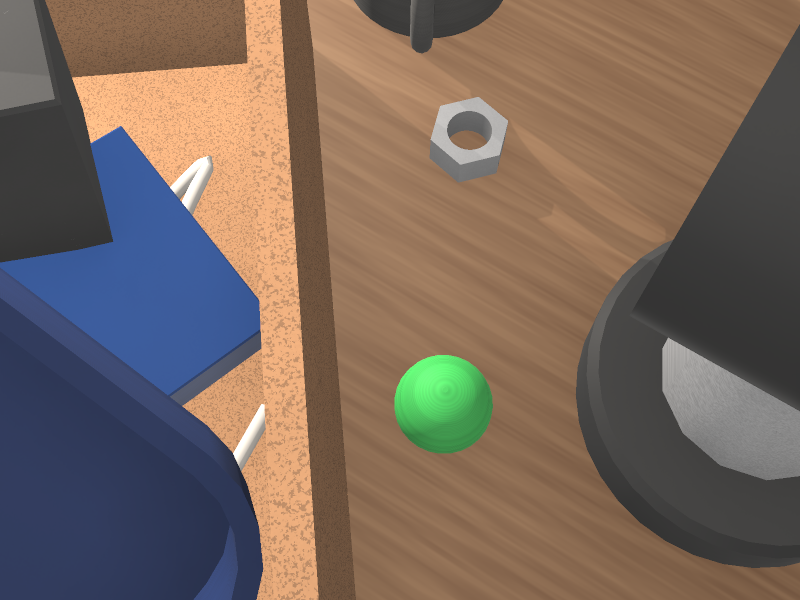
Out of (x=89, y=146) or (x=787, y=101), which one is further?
(x=89, y=146)

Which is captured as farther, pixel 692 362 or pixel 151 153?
pixel 151 153

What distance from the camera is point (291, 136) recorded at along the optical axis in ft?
0.786

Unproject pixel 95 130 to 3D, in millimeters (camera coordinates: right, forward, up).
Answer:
(-144, 480, 80)

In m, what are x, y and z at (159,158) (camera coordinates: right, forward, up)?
(-0.112, 0.474, 0.066)

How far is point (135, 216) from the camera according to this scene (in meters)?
0.397

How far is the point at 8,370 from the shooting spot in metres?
0.305

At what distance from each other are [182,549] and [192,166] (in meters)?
0.203

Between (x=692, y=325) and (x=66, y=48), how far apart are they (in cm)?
32.5

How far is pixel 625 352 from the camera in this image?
1.328 ft

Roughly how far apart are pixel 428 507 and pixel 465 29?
0.236m

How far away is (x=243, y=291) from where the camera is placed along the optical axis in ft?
1.311

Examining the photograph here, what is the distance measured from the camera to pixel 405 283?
0.454 m

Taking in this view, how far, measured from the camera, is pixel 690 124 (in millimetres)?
485

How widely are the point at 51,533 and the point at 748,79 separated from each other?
37.6cm

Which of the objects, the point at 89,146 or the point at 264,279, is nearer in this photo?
the point at 264,279

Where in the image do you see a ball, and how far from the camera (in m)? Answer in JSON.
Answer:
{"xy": [443, 404], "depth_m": 0.392}

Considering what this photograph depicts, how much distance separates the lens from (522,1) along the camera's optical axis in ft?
1.679
